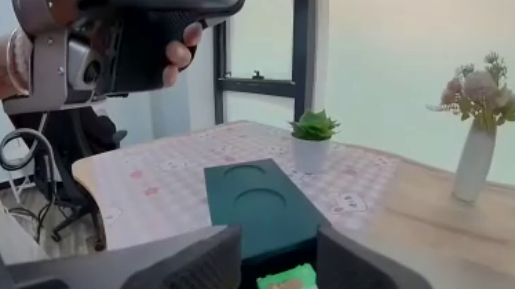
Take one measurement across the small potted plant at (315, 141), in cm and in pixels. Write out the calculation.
Real span: about 9.4 cm
Edge pixels: (293, 143), (330, 140)
Span in the image = sqrt((330 - 293)^2 + (143 - 140)^2) = 37 px
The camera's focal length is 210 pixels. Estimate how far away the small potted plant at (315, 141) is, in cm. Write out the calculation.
Distance from the camera = focal length * real span / span in the image = 210 * 9.4 / 37 = 53.4 cm
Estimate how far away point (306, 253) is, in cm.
24.1
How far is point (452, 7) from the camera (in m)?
0.707
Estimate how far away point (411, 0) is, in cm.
82.4
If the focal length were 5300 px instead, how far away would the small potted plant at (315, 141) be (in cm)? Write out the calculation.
Distance from the camera = focal length * real span / span in the image = 5300 * 9.4 / 37 = 1346.5 cm
